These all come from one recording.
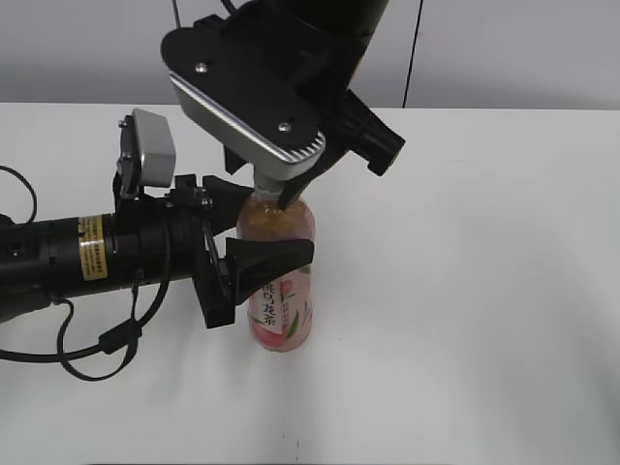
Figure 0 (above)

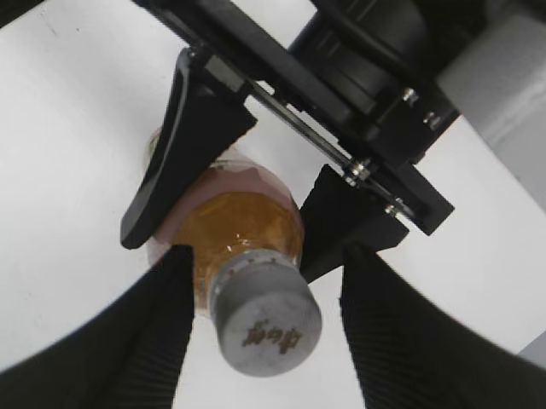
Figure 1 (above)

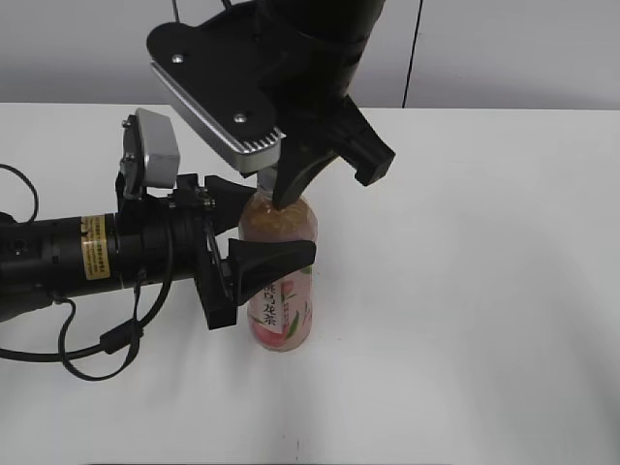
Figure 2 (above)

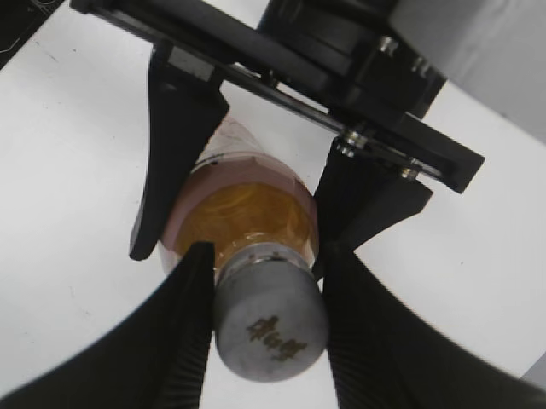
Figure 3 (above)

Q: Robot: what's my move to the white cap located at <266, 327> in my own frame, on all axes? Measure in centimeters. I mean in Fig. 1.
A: Left: 0.1 centimetres, down: 0.9 centimetres, back: 1.1 centimetres
